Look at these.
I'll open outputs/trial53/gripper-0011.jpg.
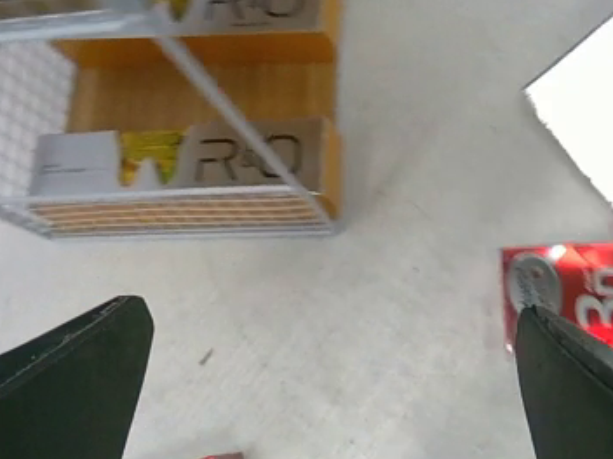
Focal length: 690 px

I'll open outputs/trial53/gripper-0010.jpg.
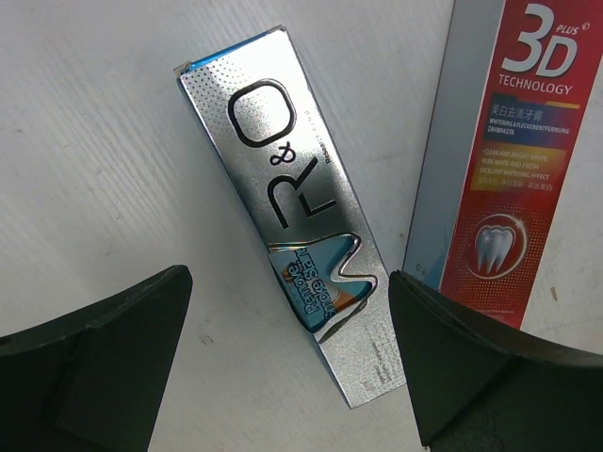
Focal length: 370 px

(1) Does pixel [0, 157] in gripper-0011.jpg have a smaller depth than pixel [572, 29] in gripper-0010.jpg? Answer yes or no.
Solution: No.
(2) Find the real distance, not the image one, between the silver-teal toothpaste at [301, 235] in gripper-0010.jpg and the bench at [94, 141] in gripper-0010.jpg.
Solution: 4.3 inches.
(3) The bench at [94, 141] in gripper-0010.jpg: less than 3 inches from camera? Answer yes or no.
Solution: No.
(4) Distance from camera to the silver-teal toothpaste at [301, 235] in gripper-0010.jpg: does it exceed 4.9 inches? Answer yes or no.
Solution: Yes.
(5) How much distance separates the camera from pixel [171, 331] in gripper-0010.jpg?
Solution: 5.0 inches.
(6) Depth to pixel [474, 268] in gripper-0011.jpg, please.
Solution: 15.4 inches.
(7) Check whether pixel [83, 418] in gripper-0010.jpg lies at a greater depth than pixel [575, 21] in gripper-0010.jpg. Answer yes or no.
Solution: No.
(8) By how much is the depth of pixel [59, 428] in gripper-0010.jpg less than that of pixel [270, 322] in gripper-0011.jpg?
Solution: 13.6 inches.
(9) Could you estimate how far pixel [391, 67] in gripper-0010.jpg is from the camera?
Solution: 7.5 inches.
